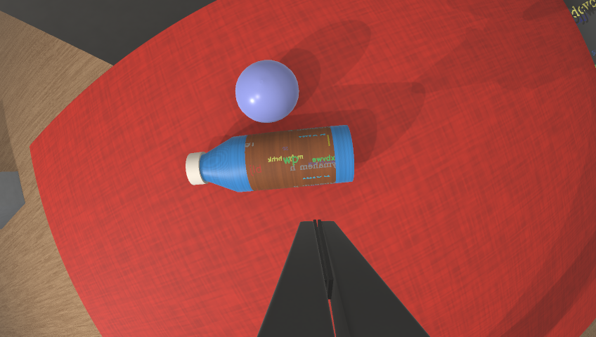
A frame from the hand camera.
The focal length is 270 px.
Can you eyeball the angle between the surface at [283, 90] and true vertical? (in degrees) 50
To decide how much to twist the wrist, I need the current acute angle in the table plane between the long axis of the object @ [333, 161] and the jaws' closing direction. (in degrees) 6
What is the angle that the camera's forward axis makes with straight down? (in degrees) 3
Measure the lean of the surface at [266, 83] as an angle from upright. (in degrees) 81
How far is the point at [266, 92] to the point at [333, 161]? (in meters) 0.08
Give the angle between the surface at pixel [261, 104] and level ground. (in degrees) 37
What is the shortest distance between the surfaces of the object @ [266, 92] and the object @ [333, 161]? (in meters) 0.01
